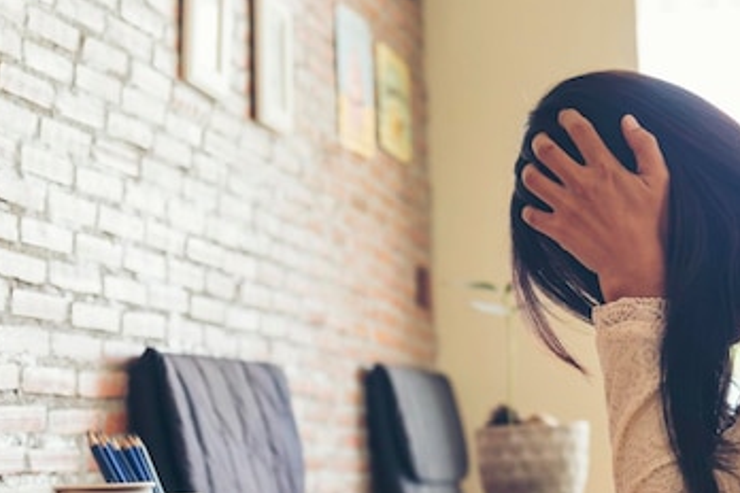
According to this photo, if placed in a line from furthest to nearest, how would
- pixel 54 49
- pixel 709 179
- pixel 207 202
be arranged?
pixel 207 202
pixel 54 49
pixel 709 179

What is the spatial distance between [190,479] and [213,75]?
87 cm

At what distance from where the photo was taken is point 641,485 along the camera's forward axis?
4.48 feet

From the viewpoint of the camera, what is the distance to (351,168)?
13.8 feet

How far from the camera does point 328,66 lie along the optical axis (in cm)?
410

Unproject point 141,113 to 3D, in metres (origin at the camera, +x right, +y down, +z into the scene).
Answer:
(-0.41, -0.24, 2.87)

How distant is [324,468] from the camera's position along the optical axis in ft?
12.5

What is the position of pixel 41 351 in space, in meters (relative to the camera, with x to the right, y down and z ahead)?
(-0.51, 0.16, 2.46)

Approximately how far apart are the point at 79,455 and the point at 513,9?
2.89 m

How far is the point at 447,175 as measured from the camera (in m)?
5.04

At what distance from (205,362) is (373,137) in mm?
1577

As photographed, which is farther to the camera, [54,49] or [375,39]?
[375,39]

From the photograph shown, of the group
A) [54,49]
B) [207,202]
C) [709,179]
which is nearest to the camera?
[709,179]

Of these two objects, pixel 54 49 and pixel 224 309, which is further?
pixel 224 309

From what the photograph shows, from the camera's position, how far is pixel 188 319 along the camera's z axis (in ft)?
9.92

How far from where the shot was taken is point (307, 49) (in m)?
3.94

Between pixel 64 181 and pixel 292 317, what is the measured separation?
1156mm

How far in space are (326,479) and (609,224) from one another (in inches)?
96.0

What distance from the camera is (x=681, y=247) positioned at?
4.77ft

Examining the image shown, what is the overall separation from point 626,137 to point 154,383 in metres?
1.47

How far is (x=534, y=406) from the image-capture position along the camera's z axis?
15.8 feet

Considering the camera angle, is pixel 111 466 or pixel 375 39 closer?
pixel 111 466

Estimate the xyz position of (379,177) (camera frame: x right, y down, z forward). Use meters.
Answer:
(0.03, -0.20, 4.48)
